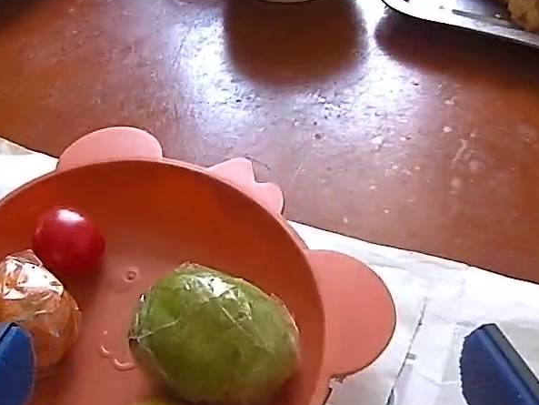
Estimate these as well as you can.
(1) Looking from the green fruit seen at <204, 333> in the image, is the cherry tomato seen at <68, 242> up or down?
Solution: Up
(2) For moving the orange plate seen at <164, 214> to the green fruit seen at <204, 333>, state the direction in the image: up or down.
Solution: Down
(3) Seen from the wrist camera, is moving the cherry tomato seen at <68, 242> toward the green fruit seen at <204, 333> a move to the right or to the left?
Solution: Right
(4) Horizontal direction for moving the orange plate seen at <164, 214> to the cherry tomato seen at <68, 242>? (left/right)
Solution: Left
